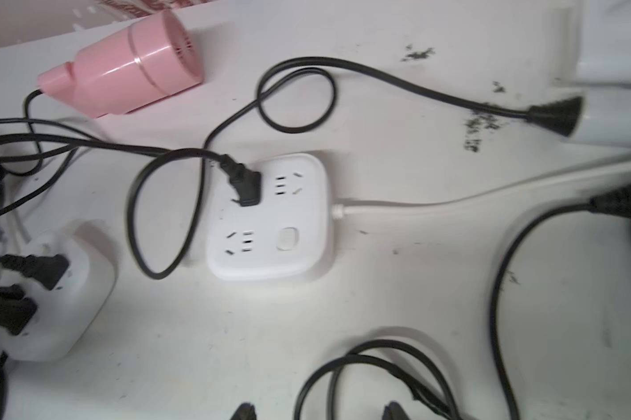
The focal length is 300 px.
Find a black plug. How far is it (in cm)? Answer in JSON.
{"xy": [245, 179], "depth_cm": 21.9}
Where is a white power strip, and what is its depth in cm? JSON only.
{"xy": [268, 240], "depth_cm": 22.0}
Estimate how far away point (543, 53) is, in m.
0.249
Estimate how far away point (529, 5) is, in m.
0.270
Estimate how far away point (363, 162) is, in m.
0.258
